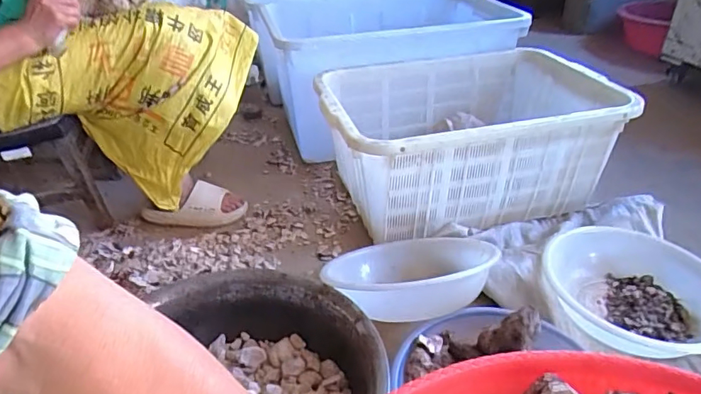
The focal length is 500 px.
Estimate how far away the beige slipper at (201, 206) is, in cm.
122.0
